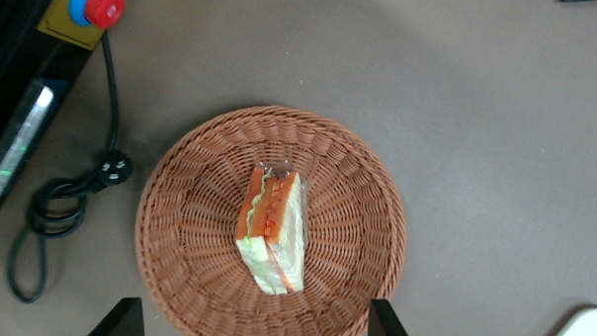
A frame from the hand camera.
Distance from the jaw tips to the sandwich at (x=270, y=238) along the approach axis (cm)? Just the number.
16.7
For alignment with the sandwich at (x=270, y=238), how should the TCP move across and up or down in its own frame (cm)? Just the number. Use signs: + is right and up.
-0.2, -2.4
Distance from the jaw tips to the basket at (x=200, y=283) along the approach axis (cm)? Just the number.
28.6
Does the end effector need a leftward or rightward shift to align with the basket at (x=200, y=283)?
left
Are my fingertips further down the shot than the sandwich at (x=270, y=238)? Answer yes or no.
yes
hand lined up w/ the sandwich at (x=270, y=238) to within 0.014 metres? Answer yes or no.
no
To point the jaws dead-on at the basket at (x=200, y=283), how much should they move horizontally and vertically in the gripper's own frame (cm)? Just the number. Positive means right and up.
-9.2, -11.9
